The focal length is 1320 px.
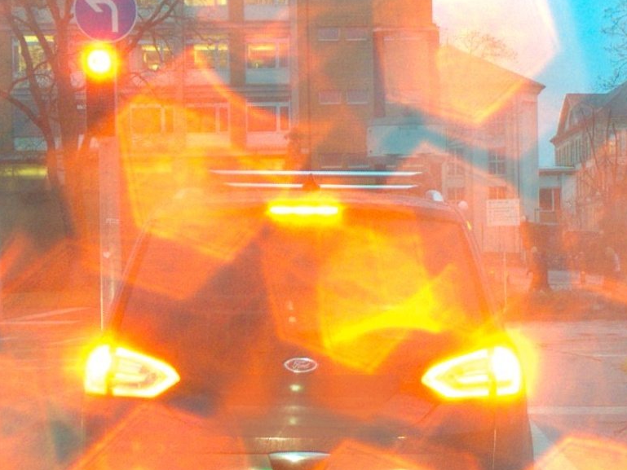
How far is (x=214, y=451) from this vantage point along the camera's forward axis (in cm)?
464

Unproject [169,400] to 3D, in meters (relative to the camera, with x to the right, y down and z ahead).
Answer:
(-0.50, 0.55, 4.66)

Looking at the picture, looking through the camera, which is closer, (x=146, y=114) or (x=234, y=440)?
(x=234, y=440)

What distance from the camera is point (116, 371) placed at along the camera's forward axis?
495 cm

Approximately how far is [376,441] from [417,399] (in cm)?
21

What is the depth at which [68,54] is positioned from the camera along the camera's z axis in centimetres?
1269

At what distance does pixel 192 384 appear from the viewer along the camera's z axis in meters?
4.67

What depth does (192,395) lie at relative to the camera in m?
4.82

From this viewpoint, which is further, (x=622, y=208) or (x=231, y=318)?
(x=622, y=208)

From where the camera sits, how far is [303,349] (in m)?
4.74

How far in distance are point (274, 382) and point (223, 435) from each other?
25cm

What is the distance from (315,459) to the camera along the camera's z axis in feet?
15.3

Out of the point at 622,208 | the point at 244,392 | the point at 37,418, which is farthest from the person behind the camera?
the point at 622,208

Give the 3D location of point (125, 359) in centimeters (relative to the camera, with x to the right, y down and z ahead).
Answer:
(-68, 44, 487)

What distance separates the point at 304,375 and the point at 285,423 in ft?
0.57

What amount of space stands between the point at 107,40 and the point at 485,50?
16.4 ft

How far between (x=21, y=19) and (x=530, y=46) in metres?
6.14

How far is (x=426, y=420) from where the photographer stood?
184 inches

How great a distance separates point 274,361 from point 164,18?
844cm

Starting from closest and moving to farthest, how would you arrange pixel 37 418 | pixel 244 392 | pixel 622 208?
pixel 244 392 → pixel 37 418 → pixel 622 208

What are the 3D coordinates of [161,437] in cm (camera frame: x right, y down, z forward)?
(-53, 68, 465)

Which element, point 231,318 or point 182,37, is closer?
point 231,318

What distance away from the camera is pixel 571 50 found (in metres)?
15.6
